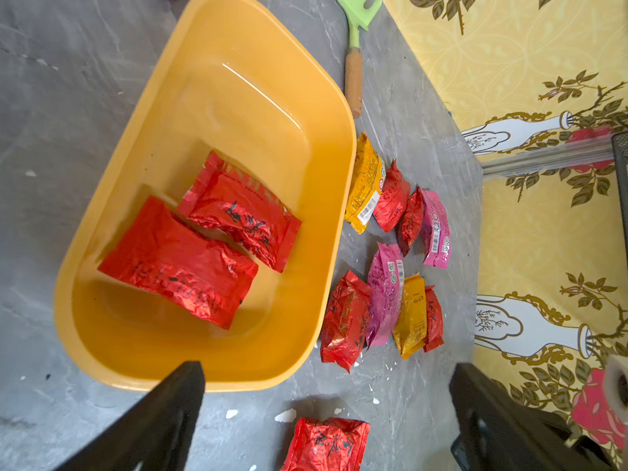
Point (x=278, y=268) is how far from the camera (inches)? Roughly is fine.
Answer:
I'd estimate 9 inches.
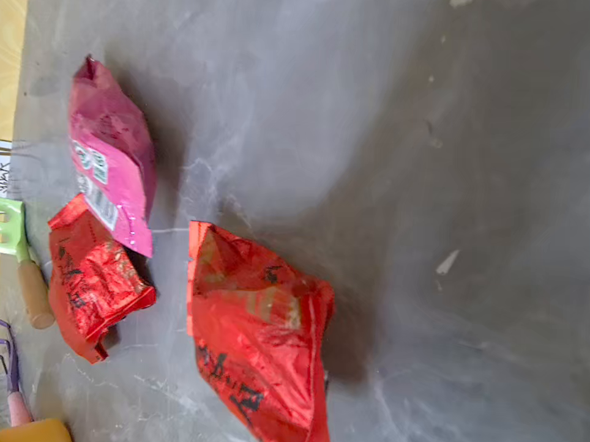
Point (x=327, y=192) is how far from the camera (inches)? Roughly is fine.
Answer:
I'd estimate 6 inches.
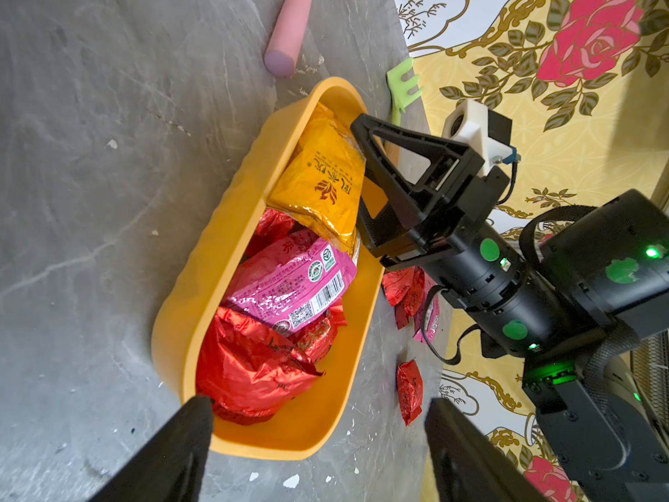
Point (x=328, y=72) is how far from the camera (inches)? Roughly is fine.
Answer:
I'd estimate 12 inches.
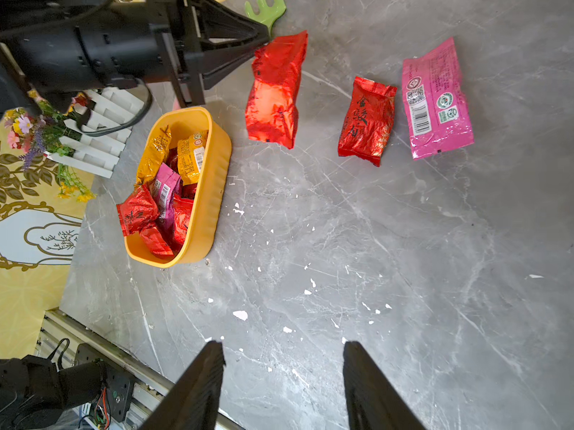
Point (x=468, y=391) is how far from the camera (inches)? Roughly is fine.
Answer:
I'd estimate 9 inches.
